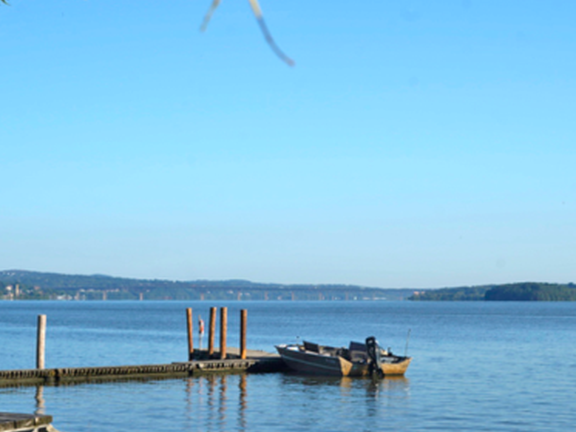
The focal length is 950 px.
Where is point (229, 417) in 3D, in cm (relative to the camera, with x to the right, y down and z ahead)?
(-182, 632, 2999)

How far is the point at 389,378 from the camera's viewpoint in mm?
45211

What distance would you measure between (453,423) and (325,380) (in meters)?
15.7

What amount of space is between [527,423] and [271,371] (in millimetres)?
18200

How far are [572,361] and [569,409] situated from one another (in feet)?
83.4

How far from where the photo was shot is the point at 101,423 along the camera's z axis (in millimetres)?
26491

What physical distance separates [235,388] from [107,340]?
44.1 m

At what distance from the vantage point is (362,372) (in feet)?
147

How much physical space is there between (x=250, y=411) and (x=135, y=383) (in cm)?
746

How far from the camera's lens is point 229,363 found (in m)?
42.6

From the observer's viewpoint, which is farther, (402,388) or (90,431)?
(402,388)

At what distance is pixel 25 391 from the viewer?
3376 centimetres

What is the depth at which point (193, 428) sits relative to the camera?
87.3 feet

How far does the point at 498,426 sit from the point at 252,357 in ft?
67.2

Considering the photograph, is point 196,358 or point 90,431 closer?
point 90,431

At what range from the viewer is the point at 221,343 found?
4456 centimetres

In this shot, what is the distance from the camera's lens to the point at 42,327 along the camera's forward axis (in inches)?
1501

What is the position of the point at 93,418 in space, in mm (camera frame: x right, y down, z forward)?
(-5524, 5780, 27405)

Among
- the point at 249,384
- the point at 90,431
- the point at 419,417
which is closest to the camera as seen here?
the point at 90,431

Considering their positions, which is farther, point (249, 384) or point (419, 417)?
point (249, 384)

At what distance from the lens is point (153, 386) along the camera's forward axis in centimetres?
3708

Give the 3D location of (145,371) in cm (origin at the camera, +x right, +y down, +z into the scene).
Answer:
(-577, 632, 3907)

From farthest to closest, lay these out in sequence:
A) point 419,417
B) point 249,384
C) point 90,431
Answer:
point 249,384
point 419,417
point 90,431
